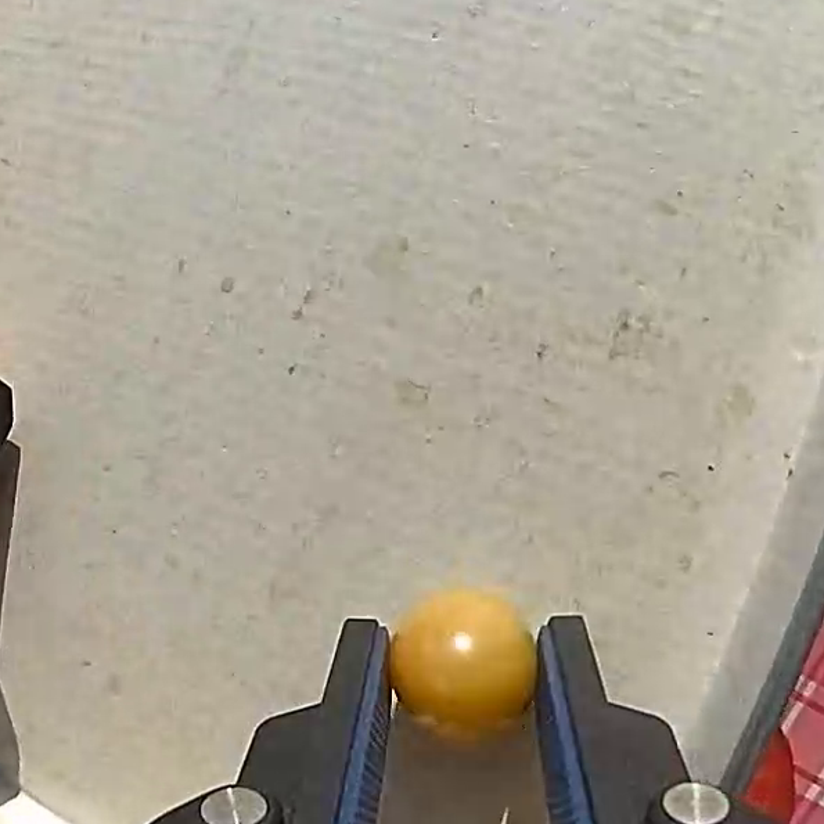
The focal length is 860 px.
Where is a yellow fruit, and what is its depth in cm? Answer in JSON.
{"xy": [459, 658], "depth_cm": 11.0}
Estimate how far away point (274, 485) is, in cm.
13.6
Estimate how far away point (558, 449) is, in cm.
12.8
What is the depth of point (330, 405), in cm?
13.5
